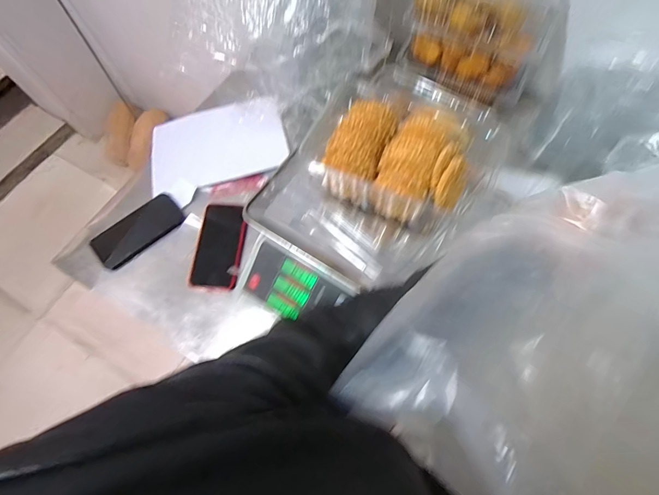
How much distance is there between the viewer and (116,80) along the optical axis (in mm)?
1605

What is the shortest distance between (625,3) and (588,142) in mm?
306

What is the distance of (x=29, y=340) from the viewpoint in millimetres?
1403

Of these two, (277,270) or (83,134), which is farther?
(83,134)

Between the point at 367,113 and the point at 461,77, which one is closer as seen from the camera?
the point at 367,113

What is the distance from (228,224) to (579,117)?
63.5 cm

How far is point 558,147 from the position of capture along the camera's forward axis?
0.619 m

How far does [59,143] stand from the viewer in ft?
5.594

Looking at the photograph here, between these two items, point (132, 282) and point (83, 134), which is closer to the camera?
point (132, 282)

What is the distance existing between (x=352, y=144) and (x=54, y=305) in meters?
1.584

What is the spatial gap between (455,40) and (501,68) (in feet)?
0.309

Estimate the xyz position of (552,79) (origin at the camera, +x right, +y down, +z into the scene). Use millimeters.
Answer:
(436, -327, 670)

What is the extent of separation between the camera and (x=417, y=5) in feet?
1.868

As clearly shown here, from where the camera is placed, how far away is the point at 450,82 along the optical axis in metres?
0.669

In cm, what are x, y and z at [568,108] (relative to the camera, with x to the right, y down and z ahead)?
(41.2, -24.0, 59.3)

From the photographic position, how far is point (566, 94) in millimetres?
595

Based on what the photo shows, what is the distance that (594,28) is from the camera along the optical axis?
0.641 m

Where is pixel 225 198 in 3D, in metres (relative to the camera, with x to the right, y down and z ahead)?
(-0.194, -0.092, 0.638)

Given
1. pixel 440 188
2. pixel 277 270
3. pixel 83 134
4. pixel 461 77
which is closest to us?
pixel 440 188

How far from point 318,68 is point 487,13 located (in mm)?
280

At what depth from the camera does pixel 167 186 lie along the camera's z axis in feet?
2.221

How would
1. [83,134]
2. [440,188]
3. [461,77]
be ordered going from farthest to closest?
1. [83,134]
2. [461,77]
3. [440,188]

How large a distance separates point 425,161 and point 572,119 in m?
0.350
